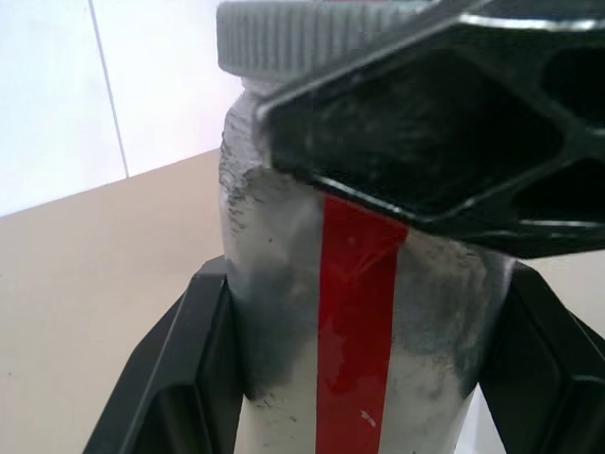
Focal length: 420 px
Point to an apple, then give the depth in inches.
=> not visible
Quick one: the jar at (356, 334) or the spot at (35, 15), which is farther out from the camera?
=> the spot at (35, 15)
